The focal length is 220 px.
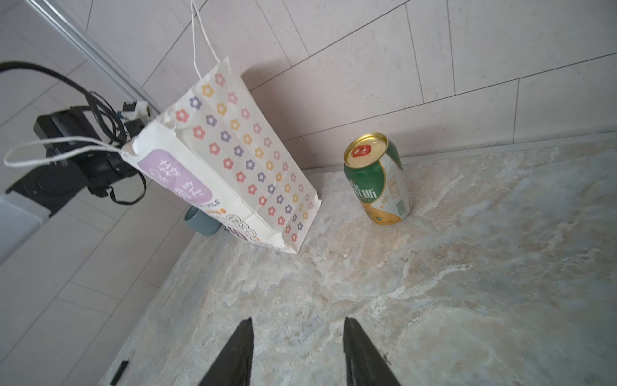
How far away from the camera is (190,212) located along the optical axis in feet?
1.96

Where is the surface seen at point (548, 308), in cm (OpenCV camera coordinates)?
(22.1, 8.2, 18.9)

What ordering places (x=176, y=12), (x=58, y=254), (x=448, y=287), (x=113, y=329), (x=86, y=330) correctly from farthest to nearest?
(x=113, y=329) → (x=86, y=330) → (x=58, y=254) → (x=176, y=12) → (x=448, y=287)

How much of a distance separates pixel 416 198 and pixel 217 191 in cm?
28.2

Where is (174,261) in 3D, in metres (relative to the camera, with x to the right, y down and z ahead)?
(-0.388, 0.158, 0.683)

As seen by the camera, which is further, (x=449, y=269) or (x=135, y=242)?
(x=135, y=242)

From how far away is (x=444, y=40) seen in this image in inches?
9.89

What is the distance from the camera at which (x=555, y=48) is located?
22.2cm

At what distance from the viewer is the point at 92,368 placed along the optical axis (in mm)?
550

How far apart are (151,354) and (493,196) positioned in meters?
0.66

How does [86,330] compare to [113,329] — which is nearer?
[86,330]

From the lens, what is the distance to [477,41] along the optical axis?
24.1 centimetres

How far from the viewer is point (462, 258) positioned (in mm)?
245

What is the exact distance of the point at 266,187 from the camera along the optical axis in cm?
32.3

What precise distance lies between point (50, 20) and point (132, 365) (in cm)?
72.7

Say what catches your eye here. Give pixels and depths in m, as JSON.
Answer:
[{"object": "bag", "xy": [234, 157], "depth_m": 0.280}, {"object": "green-gold drink can", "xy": [378, 180], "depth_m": 0.253}]

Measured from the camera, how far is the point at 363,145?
26.3 cm

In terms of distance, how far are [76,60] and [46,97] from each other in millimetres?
106
